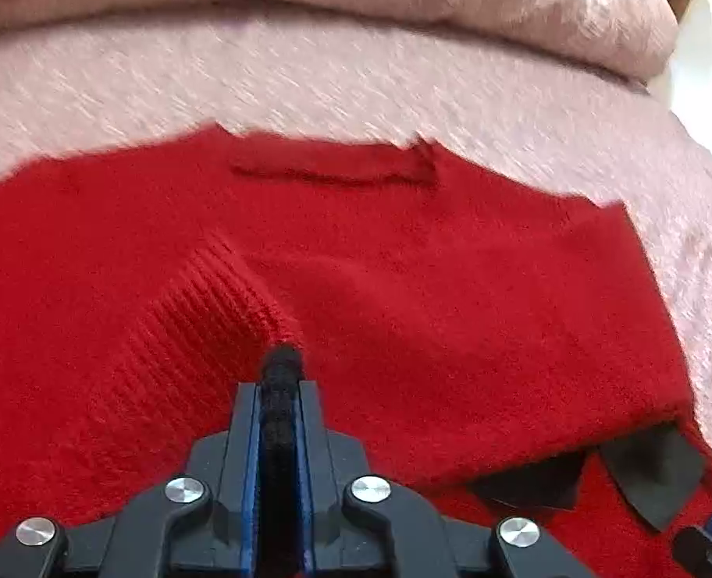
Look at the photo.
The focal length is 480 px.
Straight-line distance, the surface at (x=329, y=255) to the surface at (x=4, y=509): 18.8 cm.
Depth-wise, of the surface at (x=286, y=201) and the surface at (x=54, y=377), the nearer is the surface at (x=54, y=377).
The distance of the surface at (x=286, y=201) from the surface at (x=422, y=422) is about 14.5 cm.
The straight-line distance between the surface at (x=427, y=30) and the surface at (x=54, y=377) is 51.2 cm.
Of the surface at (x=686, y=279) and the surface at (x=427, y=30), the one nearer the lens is the surface at (x=686, y=279).
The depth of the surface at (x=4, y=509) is 12.5 cm.
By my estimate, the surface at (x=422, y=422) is 18.6 cm from the camera.
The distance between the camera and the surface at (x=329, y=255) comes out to 24.1 cm.
